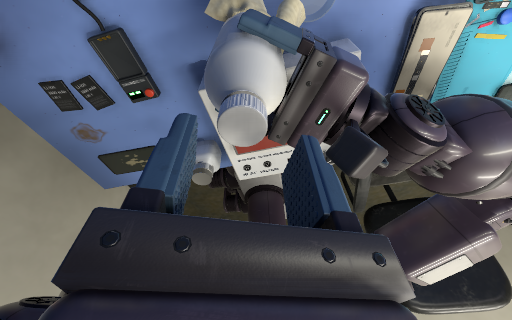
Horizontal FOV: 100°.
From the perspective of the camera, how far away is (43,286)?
106.9 cm

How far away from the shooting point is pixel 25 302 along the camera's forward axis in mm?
232

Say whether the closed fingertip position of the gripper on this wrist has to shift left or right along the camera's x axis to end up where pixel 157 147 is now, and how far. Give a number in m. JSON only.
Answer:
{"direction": "left", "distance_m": 0.034}

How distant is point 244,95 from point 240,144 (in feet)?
0.11

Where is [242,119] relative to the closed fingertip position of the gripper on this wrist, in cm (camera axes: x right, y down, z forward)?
(-0.2, -2.0, 0.8)

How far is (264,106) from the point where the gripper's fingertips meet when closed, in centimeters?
3.8

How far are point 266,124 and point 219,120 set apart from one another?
0.100 ft

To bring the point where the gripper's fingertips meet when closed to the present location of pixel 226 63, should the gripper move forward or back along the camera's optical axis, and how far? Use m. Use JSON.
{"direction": "forward", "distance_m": 0.029}

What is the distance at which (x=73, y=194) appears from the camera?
1294 millimetres

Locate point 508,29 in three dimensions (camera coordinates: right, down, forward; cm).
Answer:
(42.0, -21.7, 36.1)

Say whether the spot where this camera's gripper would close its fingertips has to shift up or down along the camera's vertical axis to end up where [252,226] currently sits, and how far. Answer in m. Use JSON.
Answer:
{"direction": "down", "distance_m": 0.027}

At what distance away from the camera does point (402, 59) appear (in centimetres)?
38.0

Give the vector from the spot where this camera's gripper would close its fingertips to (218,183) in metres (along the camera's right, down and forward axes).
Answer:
(-0.167, 0.115, 0.873)

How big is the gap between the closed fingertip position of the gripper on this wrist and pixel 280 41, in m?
0.10

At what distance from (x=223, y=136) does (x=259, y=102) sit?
33 mm

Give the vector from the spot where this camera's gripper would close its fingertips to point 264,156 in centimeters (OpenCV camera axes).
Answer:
(2.5, -0.1, 33.4)

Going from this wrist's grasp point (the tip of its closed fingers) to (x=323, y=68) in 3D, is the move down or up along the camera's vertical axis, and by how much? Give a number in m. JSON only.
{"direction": "up", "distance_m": 0.067}

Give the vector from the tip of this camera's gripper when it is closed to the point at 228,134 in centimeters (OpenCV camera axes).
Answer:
(-1.2, -1.1, 1.6)

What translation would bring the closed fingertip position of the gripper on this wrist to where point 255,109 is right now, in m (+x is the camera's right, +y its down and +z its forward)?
(0.006, -0.025, 0.003)

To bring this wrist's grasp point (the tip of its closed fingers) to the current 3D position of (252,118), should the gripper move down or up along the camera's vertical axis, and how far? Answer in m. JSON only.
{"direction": "up", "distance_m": 0.020}
